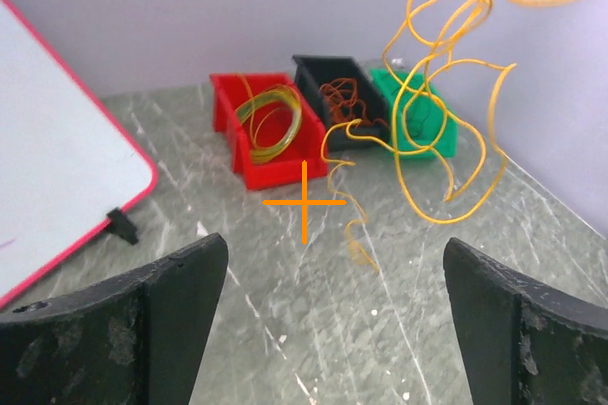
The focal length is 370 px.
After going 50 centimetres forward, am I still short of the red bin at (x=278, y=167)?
No.
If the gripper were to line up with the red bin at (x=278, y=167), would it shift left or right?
Left.
